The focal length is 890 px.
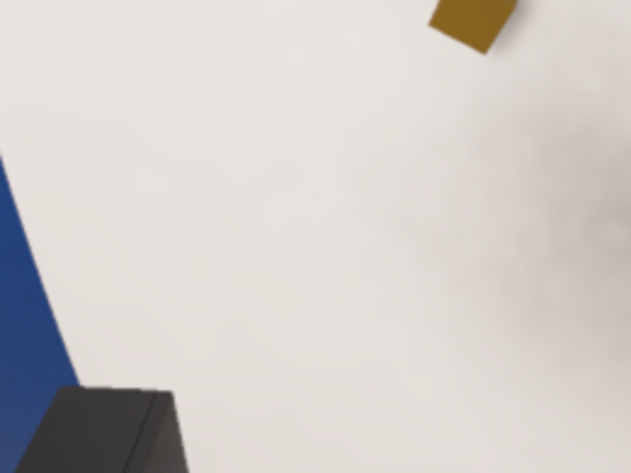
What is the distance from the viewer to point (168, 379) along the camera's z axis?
480 mm

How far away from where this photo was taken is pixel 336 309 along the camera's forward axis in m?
0.391

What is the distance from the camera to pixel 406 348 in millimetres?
395

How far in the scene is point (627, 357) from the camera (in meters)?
0.355

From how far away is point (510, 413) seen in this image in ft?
1.333

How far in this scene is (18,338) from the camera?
2.076m
